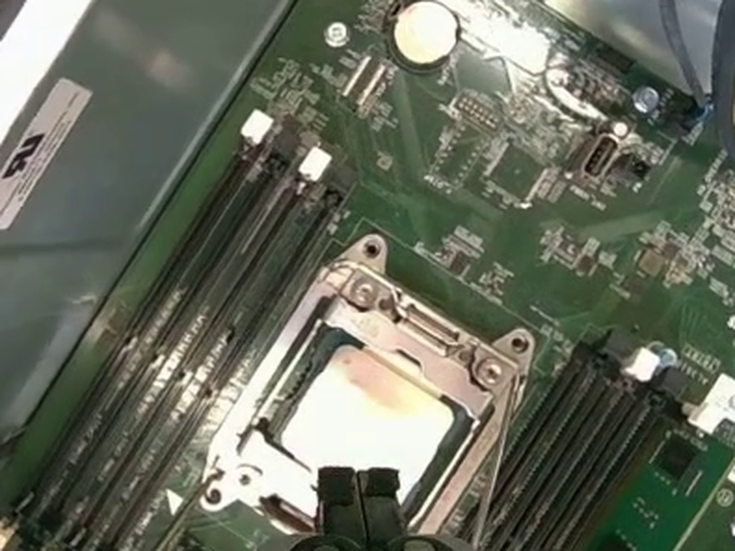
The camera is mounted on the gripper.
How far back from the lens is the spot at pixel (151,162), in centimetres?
19.8 cm or so.

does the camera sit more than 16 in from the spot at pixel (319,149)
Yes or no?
No

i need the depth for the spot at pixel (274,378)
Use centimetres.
Estimated at 23.6 cm.

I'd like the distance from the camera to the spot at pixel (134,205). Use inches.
I'd say 8.1 in.

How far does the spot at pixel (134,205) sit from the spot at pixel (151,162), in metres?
About 0.016 m.

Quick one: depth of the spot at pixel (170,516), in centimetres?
23.9 cm, roughly.

